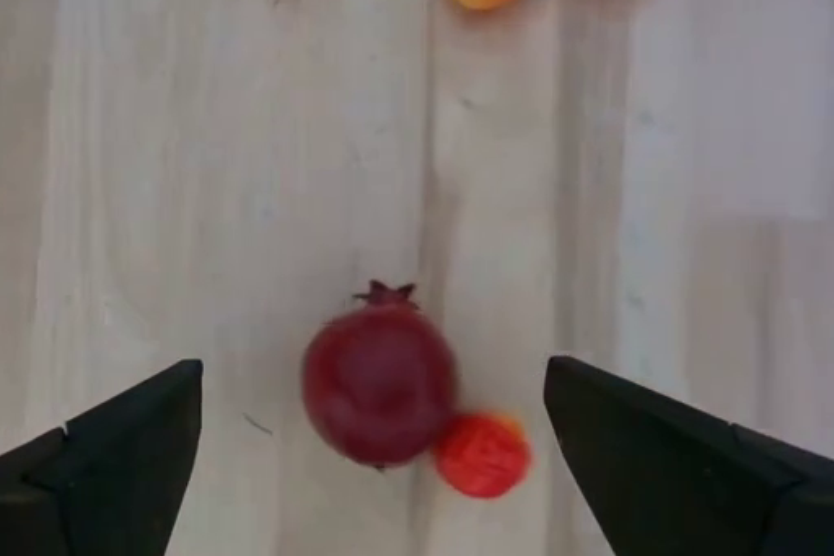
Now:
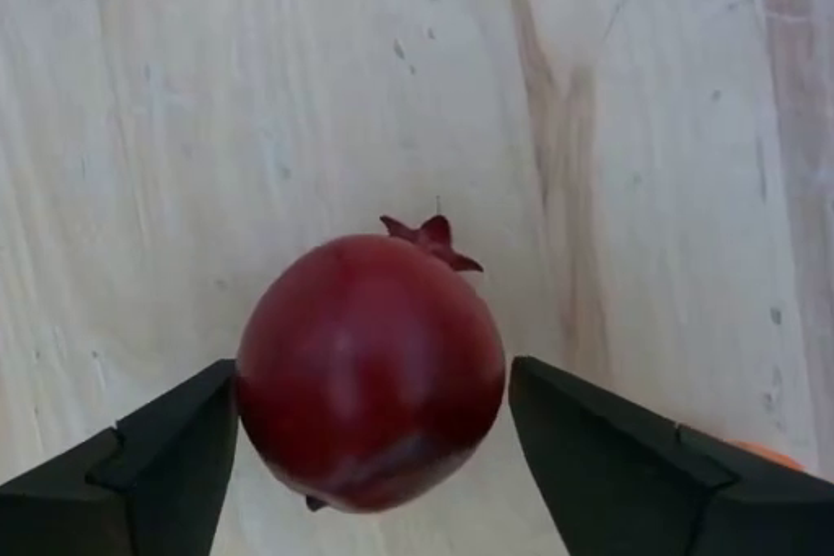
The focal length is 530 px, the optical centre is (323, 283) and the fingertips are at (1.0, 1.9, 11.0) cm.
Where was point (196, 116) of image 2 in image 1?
[218, 173]
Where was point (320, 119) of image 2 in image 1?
[296, 191]
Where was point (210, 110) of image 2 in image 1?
[229, 172]
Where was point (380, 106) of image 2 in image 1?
[334, 189]
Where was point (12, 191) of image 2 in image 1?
[79, 199]
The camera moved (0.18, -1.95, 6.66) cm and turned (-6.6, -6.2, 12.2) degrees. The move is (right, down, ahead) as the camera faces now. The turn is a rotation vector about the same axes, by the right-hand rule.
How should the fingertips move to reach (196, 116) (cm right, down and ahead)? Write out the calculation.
In image 1: (218, 173)
Lens distortion: small
With the camera's turn undone = (218, 173) rotated by (6.6, 6.2, -12.2) degrees = (247, 130)
Shift in x = 247 - 196 = 51 px
Pixels from centre = 247 - 323 = -76 px
Depth = (focal length · move right - pixels from centre · move ahead) / shift = (530 · 0.18 - (-76) · 6.66) / 51 = (95.4 - (-506.16)) / 51 = 601.56 / 51 = 11.8 cm
Right of the camera = (x - centre x) · depth / focal length = (196 - 323) · 11.8 / 530 = -2.8 cm
Down from the camera = (y - centre y) · depth / focal length = (116 - 283) · 11.8 / 530 = -3.7 cm
From the fingertips = (right, down, depth) - fingertips = (-2.8, -3.7, 11.8) - (1.0, 1.9, 11.0) = (-3.8, -5.6, 0.8) cm
Between the fingers? no
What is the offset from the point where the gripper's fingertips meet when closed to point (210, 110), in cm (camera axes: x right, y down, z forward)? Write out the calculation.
In image 1: (229, 172)
Lens distortion: small
With the camera's turn undone = (229, 172) rotated by (6.6, 6.2, -12.2) degrees = (257, 126)
Shift in x = 257 - 210 = 47 px
Pixels from centre = 257 - 323 = -66 px
Depth = (focal length · move right - pixels from centre · move ahead) / shift = (530 · 0.18 - (-66) · 6.66) / 47 = (95.4 - (-439.56)) / 47 = 534.96 / 47 = 11.4 cm
Right of the camera = (x - centre x) · depth / focal length = (210 - 323) · 11.4 / 530 = -2.4 cm
Down from the camera = (y - centre y) · depth / focal length = (110 - 283) · 11.4 / 530 = -3.7 cm
From the fingertips = (right, down, depth) - fingertips = (-2.4, -3.7, 11.4) - (1.0, 1.9, 11.0) = (-3.4, -5.6, 0.4) cm
Between the fingers? no
